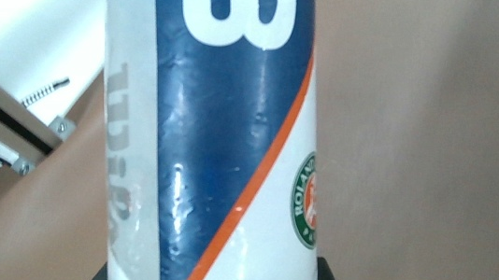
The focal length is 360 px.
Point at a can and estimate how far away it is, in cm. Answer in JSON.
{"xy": [211, 70], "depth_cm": 9.1}
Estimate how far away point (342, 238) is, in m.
0.304
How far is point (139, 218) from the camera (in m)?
0.099
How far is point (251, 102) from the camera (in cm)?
9.4
